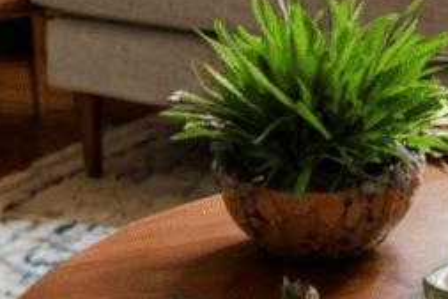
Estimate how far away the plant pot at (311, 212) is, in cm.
198.2
